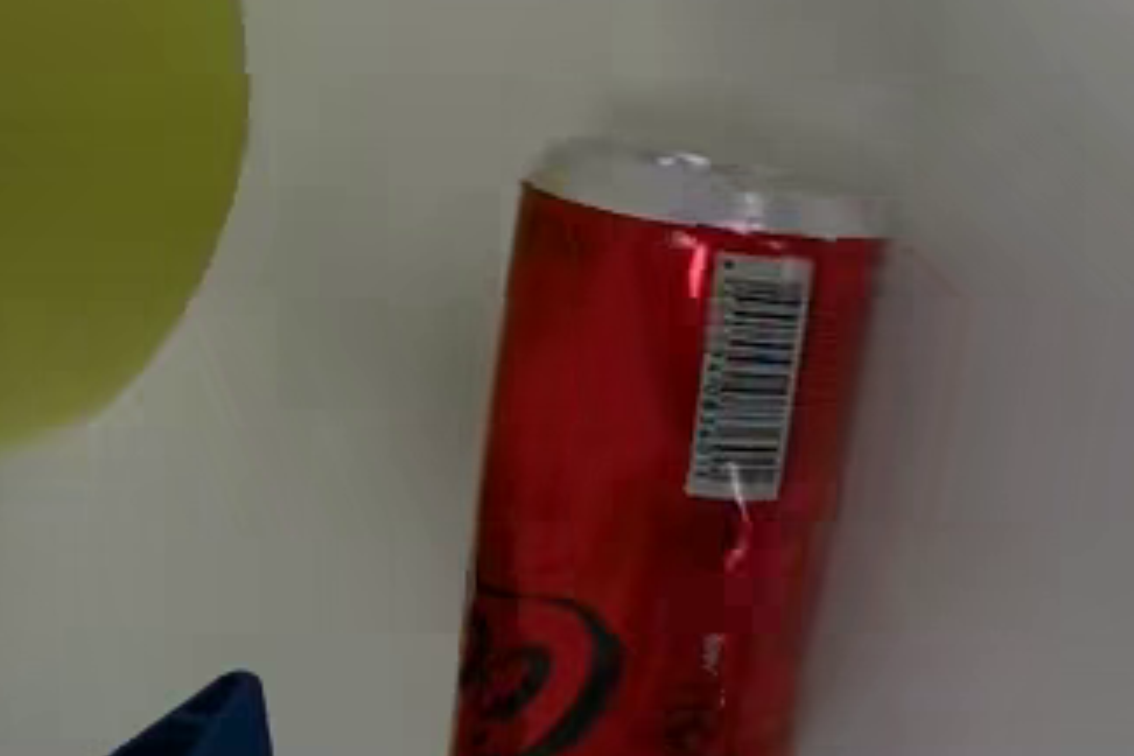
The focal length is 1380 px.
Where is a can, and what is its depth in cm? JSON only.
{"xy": [673, 393], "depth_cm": 17.4}
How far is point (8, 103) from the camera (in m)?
0.225
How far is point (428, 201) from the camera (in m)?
0.247
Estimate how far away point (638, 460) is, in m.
0.176
